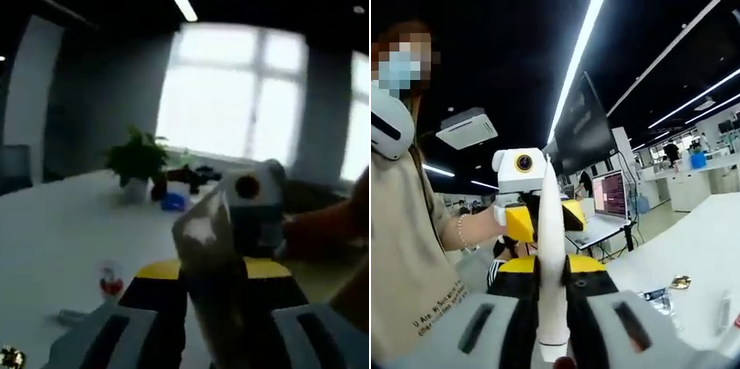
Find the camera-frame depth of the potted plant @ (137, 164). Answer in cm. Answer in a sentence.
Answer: The range from the camera to the potted plant @ (137, 164) is 103 cm.
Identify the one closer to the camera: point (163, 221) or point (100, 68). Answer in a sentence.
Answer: Of point (100, 68) and point (163, 221), the one nearer the lens is point (163, 221).
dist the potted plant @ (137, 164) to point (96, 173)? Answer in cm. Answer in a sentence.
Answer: Point (96, 173) lies at a distance from the potted plant @ (137, 164) of about 65 cm.
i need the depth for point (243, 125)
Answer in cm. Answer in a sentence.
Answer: Point (243, 125) lies at roughly 220 cm from the camera.
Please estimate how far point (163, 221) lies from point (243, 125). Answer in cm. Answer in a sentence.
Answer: Going straight from point (163, 221) to point (243, 125) covers 172 cm.
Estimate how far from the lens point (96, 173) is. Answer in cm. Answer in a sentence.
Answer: Measured from the camera, point (96, 173) is 150 cm away.
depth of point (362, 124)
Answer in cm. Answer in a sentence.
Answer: The camera is separated from point (362, 124) by 168 cm.
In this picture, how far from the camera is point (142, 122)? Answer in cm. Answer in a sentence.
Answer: The scene depth at point (142, 122) is 250 cm.
